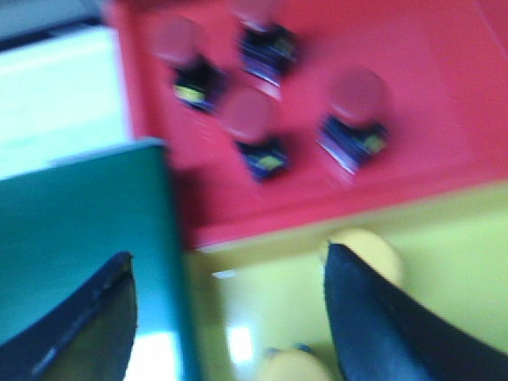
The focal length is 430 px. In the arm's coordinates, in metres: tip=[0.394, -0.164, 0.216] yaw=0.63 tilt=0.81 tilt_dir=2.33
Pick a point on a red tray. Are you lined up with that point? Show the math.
Red tray: pixel (427, 25)
Where the gripper would land, going straight down: (277, 334)
Offset right in the picture ≈ 0.142 m
Offset up in the picture ≈ 0.239 m
Picture right, in the arm's axes = (cos(yaw), sin(yaw)) = (cos(0.63), sin(0.63)) = (0.808, 0.589)
Picture up, in the arm's axes = (-sin(yaw), cos(yaw)) = (-0.589, 0.808)
Move = offset right * picture right + offset up * picture up = 0.142 * (0.808, 0.589) + 0.239 * (-0.589, 0.808) = (-0.026, 0.277) m
Target = tip + move = (0.394, -0.164) + (-0.026, 0.277) = (0.368, 0.113) m
Distance to move = sqrt((-0.026)^2 + 0.277^2) = 0.278 m
Lined up (within 0.02 m)? 0.278 >= 0.02, so no
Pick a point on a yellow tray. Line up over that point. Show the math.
Yellow tray: pixel (256, 287)
Where the gripper would land, going straight down: (277, 334)
Offset right in the picture ≈ -0.013 m
Offset up in the picture ≈ 0.032 m
Picture right, in the arm's axes = (cos(yaw), sin(yaw)) = (cos(0.63), sin(0.63)) = (0.808, 0.589)
Picture up, in the arm's axes = (-sin(yaw), cos(yaw)) = (-0.589, 0.808)
Move = offset right * picture right + offset up * picture up = -0.013 * (0.808, 0.589) + 0.032 * (-0.589, 0.808) = (-0.029, 0.018) m
Target = tip + move = (0.394, -0.164) + (-0.029, 0.018) = (0.365, -0.146) m
Distance to move = sqrt((-0.029)^2 + 0.018^2) = 0.034 m
Lined up before the move (within 0.02 m)? 0.034 >= 0.02, so no
